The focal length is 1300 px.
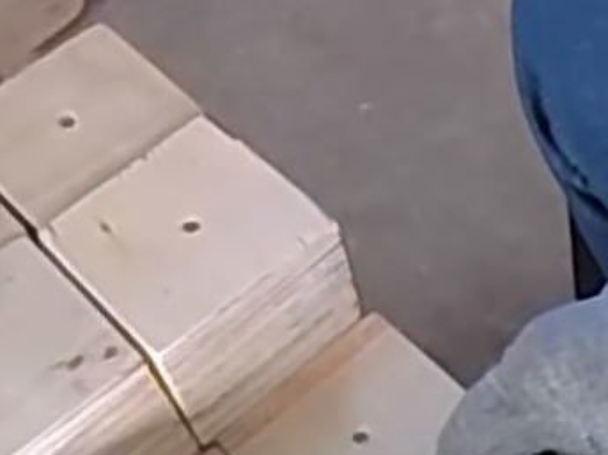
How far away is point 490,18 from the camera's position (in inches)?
44.08

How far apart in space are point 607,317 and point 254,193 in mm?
187

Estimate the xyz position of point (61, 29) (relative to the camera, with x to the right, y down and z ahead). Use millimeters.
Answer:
(-215, -178, 1209)

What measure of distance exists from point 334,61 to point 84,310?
24.74 inches

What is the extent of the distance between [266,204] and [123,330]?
3.07 inches

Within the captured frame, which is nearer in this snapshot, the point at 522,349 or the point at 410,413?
the point at 522,349

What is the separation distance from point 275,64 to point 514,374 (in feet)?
2.417

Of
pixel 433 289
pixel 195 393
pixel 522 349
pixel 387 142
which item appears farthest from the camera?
pixel 387 142

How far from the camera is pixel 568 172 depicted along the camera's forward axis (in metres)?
0.573

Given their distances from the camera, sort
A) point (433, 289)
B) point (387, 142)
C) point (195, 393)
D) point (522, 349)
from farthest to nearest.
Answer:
1. point (387, 142)
2. point (433, 289)
3. point (195, 393)
4. point (522, 349)

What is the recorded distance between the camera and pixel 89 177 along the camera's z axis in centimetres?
58.6

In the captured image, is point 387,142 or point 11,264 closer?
point 11,264

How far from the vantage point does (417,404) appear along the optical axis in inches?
22.12

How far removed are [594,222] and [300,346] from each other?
0.143 meters

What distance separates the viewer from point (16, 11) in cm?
117.4

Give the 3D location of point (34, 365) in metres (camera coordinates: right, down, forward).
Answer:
(-0.103, 0.054, 0.530)

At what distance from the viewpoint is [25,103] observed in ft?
2.047

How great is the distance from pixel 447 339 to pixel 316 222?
1.349 ft

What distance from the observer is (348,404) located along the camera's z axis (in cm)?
57.5

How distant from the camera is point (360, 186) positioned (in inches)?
41.02

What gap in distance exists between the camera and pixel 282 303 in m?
0.554

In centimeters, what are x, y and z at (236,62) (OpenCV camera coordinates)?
(-5.7, -14.3, 114.3)

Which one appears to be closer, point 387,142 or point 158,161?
point 158,161
